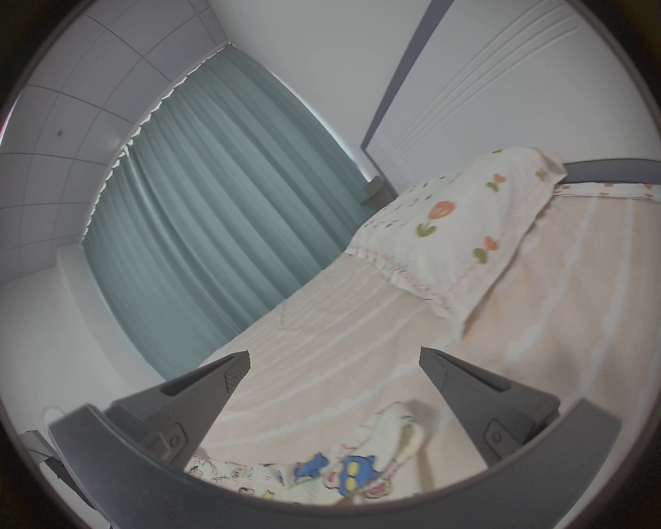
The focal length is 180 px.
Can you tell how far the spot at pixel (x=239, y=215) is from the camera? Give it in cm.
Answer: It's 126.0 cm away.
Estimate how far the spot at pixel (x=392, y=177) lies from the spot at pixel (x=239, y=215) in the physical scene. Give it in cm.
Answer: Best guess: 111.5 cm.
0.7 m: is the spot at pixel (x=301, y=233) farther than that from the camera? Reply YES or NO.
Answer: YES
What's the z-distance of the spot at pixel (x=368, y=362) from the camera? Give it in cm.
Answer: Roughly 23.9 cm.
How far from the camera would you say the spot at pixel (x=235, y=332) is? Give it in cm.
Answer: Around 141.7 cm.
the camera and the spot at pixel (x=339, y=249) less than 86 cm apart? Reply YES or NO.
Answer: NO
